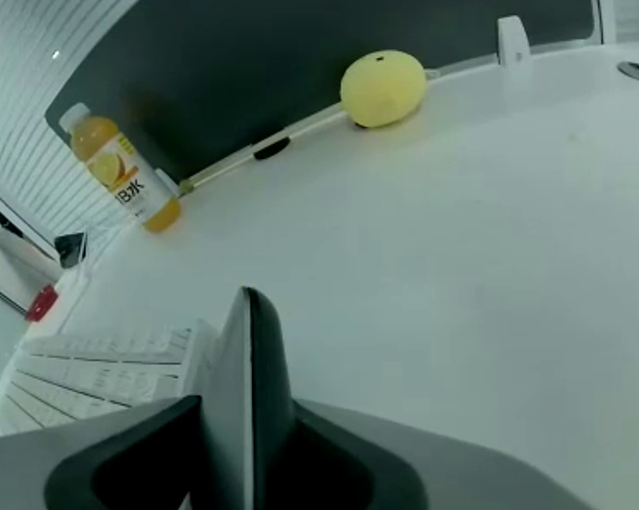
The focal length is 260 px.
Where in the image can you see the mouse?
(254, 360)

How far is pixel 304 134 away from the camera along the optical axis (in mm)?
316

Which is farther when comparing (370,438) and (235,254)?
(235,254)

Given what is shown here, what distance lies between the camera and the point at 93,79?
0.22 metres

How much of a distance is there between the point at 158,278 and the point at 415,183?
24.6cm

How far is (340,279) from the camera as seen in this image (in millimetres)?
154

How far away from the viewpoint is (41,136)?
26.9 cm

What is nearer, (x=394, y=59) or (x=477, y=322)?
(x=477, y=322)

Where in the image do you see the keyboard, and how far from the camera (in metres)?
(103, 367), 0.109 metres

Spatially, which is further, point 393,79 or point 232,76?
point 232,76

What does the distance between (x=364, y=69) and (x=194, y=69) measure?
19.2 cm

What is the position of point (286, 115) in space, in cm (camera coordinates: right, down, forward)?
(-3.3, -17.5, 30.8)

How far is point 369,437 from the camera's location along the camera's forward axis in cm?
7.6

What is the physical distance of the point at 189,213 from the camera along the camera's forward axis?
0.30 m

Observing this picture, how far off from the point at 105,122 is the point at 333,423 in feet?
1.15

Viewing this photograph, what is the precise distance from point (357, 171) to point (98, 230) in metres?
0.55

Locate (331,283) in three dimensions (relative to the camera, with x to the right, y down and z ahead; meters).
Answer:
(0.007, 0.016, 0.155)

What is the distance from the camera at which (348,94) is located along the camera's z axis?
0.24 metres

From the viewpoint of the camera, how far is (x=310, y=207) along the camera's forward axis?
0.689 feet
